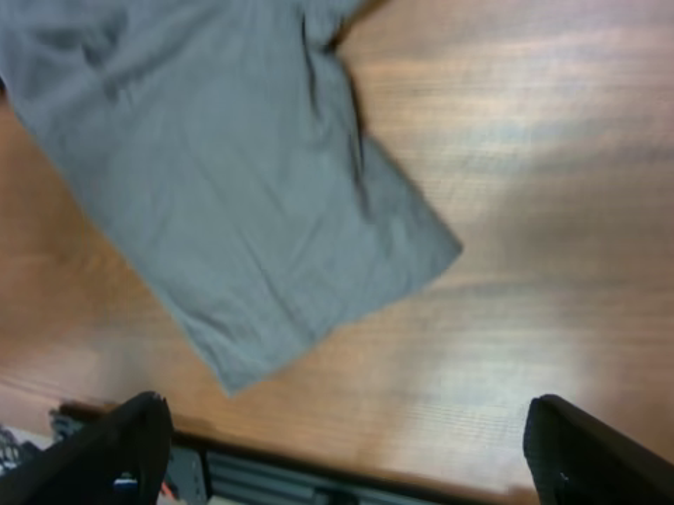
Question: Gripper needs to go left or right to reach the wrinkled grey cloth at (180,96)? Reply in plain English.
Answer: To line up with the wrinkled grey cloth at (180,96), the gripper must shift left.

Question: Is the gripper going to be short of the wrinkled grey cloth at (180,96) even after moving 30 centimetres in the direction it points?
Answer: yes

